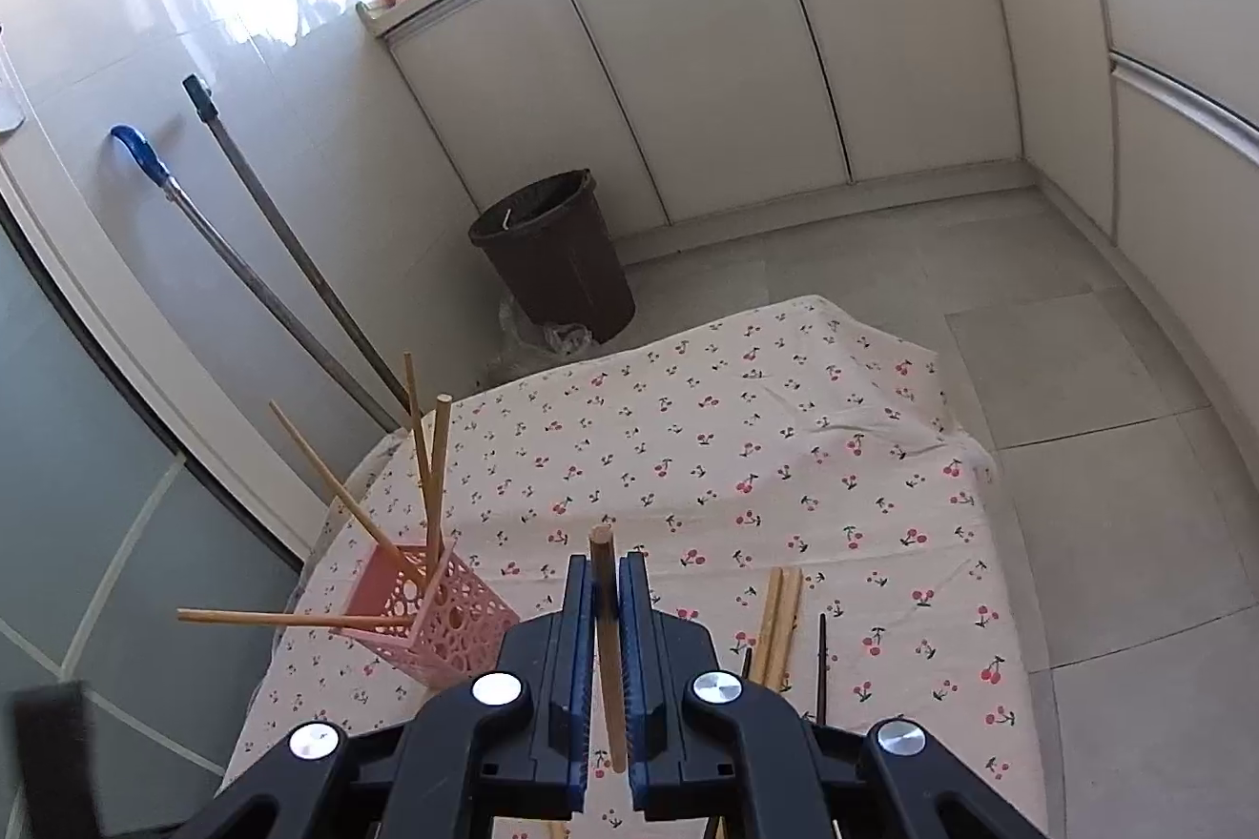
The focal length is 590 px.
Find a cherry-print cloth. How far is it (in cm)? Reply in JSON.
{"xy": [736, 448], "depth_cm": 44.9}
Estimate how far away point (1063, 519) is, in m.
0.523
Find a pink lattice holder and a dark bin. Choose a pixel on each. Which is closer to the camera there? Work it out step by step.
Pink lattice holder: at (461, 624), depth ≈ 36.3 cm
Dark bin: at (546, 241), depth ≈ 99.1 cm
Compare the depths: 36.3 < 99.1
Answer: pink lattice holder
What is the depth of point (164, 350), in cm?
46.4
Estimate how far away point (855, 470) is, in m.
0.395
